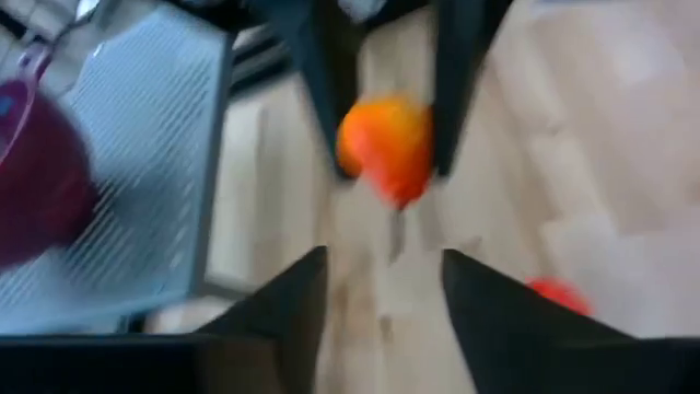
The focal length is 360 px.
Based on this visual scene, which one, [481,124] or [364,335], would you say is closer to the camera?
[364,335]

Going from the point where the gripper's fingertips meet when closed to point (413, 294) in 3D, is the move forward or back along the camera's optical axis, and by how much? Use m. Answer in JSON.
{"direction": "forward", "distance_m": 0.163}

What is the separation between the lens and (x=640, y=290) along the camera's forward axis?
215 millimetres

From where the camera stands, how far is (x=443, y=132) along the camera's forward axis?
0.325 ft

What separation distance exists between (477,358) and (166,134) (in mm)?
261

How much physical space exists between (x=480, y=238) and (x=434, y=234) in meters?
0.035

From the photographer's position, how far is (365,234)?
12.30 inches

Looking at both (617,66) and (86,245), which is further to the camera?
(617,66)

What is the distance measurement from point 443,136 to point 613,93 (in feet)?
0.833

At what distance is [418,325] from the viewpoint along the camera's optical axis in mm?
262

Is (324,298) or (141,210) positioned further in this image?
(141,210)

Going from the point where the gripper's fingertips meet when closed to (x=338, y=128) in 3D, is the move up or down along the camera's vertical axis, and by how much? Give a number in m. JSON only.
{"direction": "up", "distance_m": 0.041}

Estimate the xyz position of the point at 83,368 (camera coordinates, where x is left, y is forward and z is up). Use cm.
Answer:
(2.7, 3.6, -1.7)

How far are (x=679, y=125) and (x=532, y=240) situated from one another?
127 mm

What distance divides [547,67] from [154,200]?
1.079 ft

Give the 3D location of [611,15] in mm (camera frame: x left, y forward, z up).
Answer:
(-220, 298, 157)

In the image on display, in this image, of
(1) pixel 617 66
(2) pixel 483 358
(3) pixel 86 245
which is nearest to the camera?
(2) pixel 483 358

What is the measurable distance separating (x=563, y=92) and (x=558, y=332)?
0.950 feet

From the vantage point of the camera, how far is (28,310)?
0.793 feet

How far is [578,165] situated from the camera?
0.855ft

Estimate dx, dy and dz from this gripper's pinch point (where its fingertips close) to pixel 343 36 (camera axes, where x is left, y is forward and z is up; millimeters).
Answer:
(13, 16, 77)

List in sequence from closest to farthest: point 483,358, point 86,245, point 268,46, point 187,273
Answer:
point 483,358
point 187,273
point 86,245
point 268,46

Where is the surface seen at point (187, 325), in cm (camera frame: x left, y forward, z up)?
(16.8, 35.7, -12.7)

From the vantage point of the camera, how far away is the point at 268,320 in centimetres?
6.3

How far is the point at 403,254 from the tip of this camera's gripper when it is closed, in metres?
0.185

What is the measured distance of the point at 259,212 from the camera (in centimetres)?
37.8

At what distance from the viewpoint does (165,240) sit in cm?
21.3
